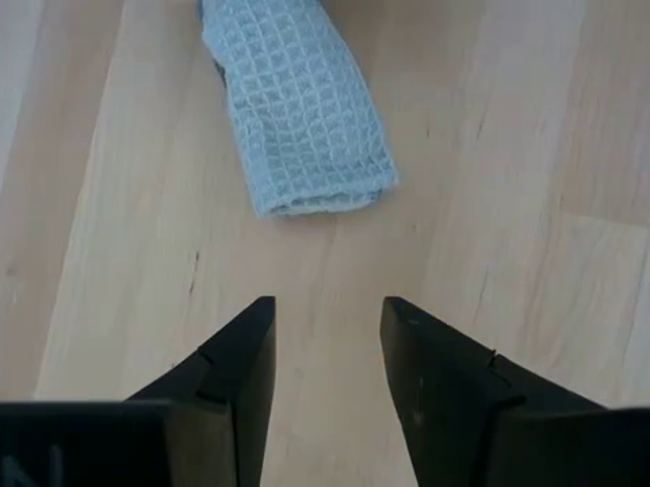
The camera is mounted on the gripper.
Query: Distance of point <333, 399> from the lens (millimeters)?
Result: 213 millimeters.
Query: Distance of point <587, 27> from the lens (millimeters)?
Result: 218 millimeters.
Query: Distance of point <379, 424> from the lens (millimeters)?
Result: 211 millimeters.
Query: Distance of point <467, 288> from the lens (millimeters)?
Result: 213 millimeters.
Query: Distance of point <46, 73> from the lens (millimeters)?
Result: 232 millimeters.
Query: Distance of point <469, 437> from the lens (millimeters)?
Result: 66 millimeters.
